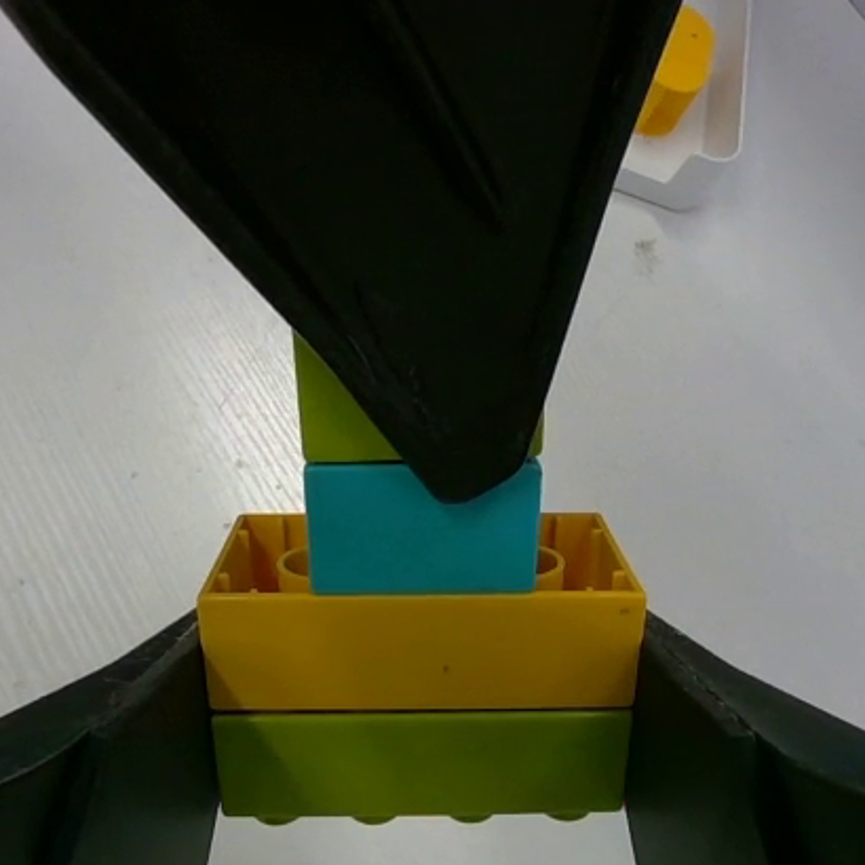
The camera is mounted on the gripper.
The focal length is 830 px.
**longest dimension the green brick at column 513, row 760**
I'd put the green brick at column 513, row 760 at 6.3 cm.

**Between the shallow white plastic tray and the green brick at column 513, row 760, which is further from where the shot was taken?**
I think the shallow white plastic tray.

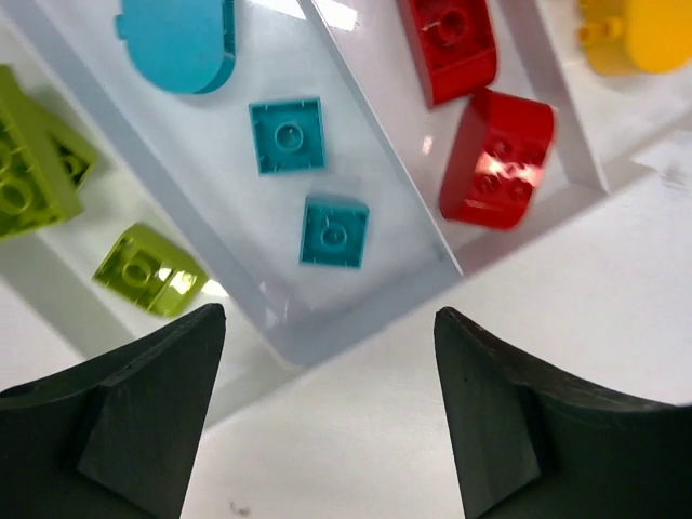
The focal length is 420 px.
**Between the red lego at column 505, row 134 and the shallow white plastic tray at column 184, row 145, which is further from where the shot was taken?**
I think the shallow white plastic tray.

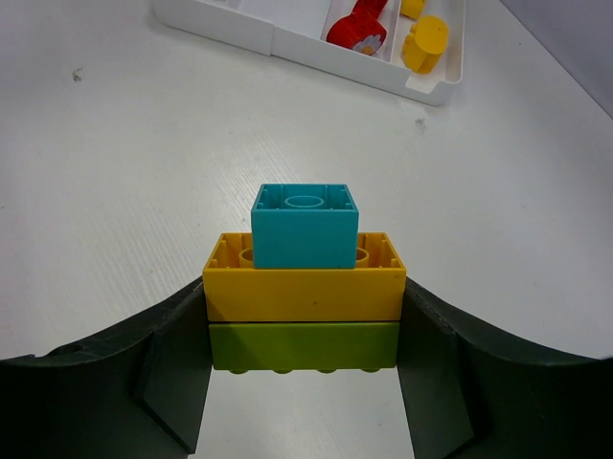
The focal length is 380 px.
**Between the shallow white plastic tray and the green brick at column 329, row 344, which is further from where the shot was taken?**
I think the shallow white plastic tray.

